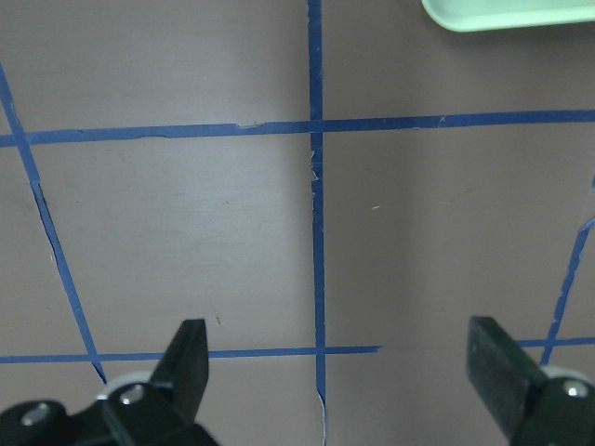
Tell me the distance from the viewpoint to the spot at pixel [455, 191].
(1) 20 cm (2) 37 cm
(2) 37 cm
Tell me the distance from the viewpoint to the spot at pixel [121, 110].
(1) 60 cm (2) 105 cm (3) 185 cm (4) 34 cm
(4) 34 cm
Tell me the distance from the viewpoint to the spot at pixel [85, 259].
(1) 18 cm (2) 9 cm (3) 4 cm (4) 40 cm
(4) 40 cm
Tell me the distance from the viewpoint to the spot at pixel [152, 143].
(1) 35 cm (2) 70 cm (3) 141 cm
(1) 35 cm
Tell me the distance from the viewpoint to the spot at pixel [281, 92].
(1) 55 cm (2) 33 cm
(2) 33 cm
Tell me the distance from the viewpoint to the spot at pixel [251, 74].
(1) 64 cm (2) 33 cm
(2) 33 cm
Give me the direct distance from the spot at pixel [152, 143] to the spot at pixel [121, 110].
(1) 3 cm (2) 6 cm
(1) 3 cm
